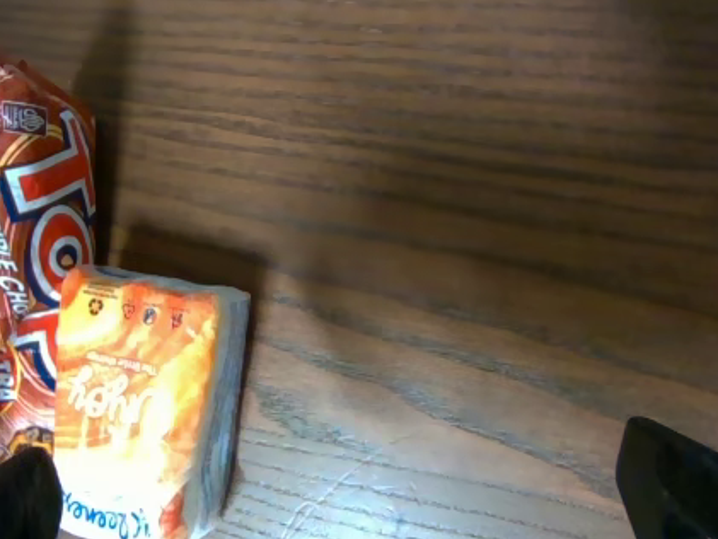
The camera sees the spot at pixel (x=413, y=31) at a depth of 6.5 inches.
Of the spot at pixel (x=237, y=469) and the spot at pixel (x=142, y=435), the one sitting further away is the spot at pixel (x=237, y=469).
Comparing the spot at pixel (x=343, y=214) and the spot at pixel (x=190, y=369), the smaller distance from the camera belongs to the spot at pixel (x=190, y=369).
